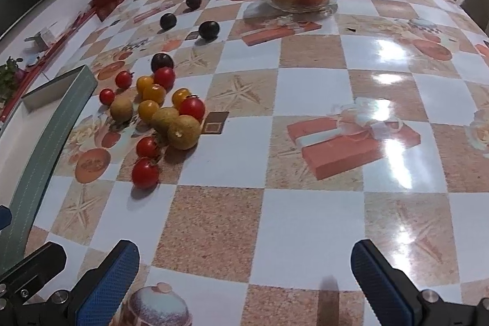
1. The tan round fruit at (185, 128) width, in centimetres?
2.4
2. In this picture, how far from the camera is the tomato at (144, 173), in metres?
0.177
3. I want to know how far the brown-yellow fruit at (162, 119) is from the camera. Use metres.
0.196
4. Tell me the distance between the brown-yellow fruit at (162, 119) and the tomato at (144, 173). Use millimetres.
48
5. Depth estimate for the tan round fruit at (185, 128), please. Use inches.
7.2
